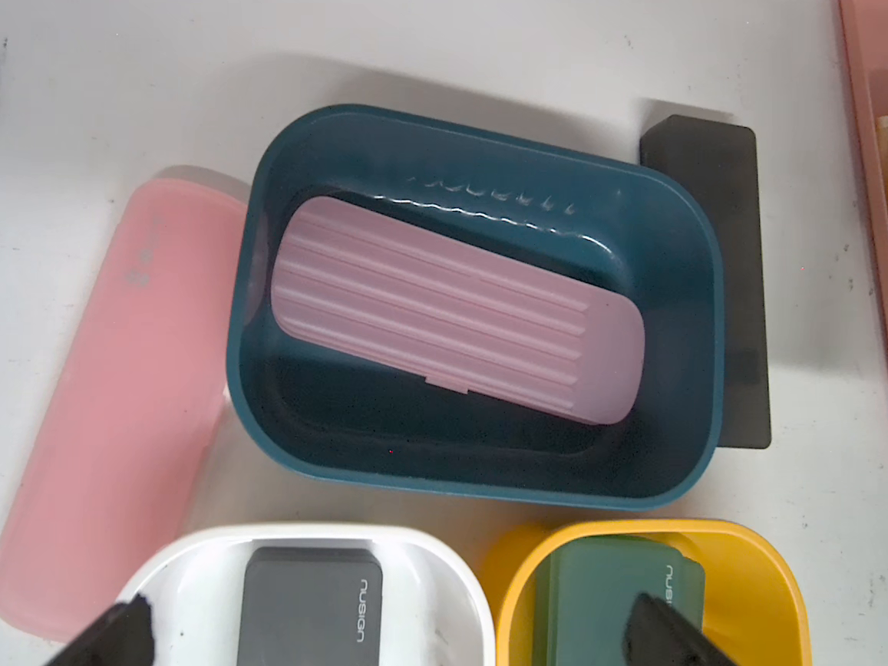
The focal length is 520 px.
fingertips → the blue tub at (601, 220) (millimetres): 272
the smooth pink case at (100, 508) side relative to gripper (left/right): left
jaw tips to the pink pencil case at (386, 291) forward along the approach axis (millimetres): 195
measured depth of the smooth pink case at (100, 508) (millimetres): 254
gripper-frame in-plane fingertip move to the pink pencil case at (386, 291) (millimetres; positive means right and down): -2, 20
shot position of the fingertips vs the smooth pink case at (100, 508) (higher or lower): lower
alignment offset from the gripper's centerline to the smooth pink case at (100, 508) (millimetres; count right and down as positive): -142, 100
